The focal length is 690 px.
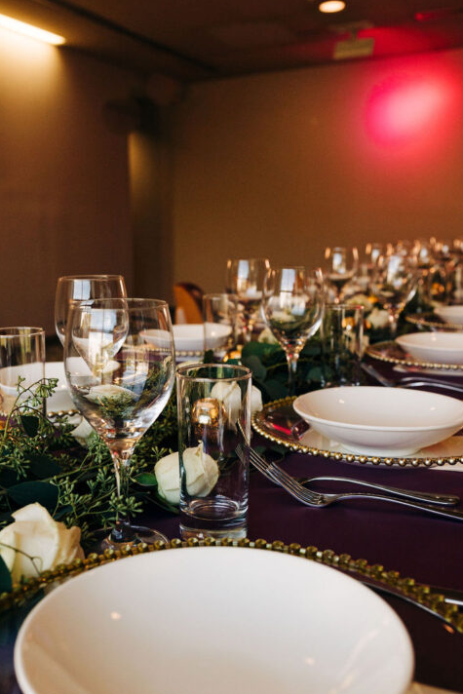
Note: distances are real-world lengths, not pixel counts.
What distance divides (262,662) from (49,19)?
248 inches

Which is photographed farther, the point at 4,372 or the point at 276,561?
the point at 4,372

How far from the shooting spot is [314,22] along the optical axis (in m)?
6.31

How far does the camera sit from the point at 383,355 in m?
1.57

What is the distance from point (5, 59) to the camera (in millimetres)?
5957

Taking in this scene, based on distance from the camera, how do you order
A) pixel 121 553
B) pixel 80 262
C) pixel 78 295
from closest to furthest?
pixel 121 553 → pixel 78 295 → pixel 80 262

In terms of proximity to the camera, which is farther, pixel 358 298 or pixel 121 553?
pixel 358 298

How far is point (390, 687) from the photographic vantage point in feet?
1.15

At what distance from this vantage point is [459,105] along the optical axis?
302 inches

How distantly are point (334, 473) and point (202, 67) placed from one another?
7821 millimetres

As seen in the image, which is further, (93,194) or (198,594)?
(93,194)

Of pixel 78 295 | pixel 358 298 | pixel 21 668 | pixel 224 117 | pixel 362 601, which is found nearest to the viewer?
pixel 21 668

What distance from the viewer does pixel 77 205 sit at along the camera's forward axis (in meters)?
7.04

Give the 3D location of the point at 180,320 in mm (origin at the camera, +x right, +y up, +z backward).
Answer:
(-226, 118, -3079)

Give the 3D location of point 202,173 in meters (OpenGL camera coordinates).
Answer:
(-0.38, 2.22, -9.02)

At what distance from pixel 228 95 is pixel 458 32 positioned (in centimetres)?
284

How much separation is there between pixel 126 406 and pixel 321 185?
8.08m

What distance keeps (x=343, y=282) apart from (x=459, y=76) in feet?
19.7

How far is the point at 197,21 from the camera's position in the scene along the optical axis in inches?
241

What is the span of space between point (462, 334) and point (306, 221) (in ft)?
22.9

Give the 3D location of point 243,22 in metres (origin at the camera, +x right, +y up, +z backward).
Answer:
(0.10, 2.82, -6.15)

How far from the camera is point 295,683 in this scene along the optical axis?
0.39 metres

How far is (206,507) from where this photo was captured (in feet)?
2.20
